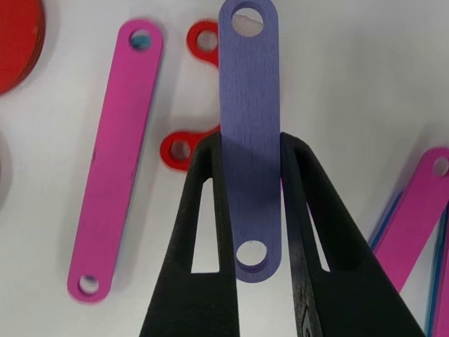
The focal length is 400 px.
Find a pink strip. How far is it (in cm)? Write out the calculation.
Location: (135, 60)
Endpoints: (84, 301), (145, 20)
Span in pixels = √((145 - 84)² + (301 - 20)²) = 288 px
Real span ≈ 13.1 cm
Depth = focal length × real span / span in pixels = 400 × 13.1 / 288 = 18.2 cm
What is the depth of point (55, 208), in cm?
18.8
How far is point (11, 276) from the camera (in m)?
0.19
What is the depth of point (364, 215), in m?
0.20
